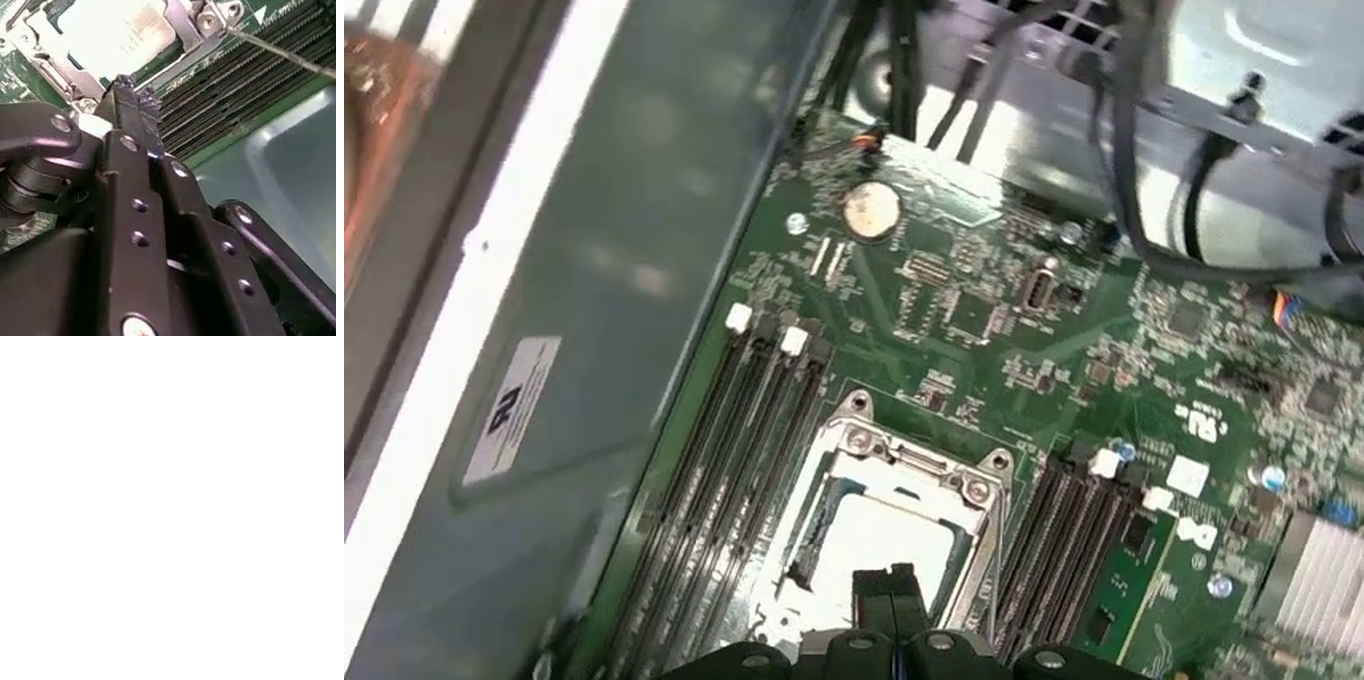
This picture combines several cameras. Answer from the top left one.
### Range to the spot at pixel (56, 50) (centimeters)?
20.5 centimeters

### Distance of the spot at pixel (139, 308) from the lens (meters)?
0.068 meters

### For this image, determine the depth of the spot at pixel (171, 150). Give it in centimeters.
25.2 centimeters

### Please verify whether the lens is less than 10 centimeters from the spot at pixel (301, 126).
No

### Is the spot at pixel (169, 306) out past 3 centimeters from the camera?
Yes

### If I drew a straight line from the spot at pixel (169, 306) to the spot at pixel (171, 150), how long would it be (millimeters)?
182 millimeters

